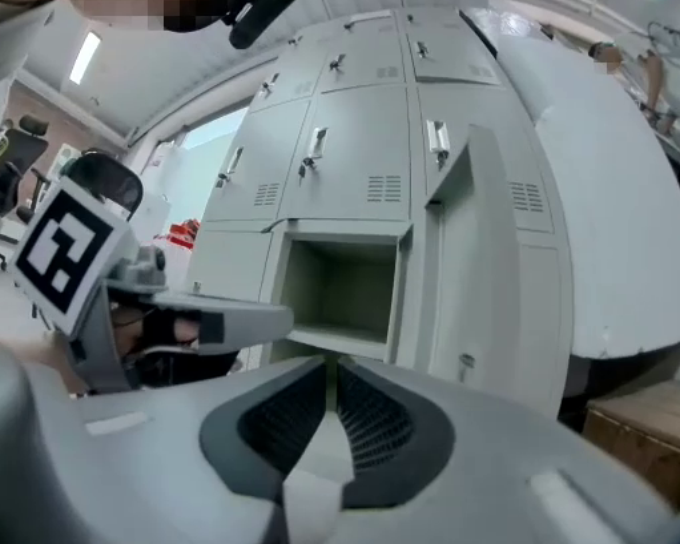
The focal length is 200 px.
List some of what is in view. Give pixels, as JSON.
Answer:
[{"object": "open door", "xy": [483, 268]}]

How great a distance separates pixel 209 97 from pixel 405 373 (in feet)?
10.75

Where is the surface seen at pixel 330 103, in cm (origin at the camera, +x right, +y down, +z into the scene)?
(-2.5, -48.3, 46.6)

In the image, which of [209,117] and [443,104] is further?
[209,117]

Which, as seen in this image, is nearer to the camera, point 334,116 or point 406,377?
point 406,377

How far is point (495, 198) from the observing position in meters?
0.10

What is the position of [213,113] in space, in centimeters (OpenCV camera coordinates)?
(-175.5, -217.3, 202.5)

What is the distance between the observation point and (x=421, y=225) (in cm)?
22.2

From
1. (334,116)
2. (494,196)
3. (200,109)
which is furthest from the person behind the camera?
(200,109)

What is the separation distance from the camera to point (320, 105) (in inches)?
18.76

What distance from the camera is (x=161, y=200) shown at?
109.6 centimetres

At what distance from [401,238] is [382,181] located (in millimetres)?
133

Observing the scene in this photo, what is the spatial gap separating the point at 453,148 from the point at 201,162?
2.56 m

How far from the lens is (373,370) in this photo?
90mm

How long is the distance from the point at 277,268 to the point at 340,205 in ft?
0.61

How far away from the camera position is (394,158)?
38.1 cm

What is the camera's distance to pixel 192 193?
1.76m

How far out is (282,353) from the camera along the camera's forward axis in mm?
434
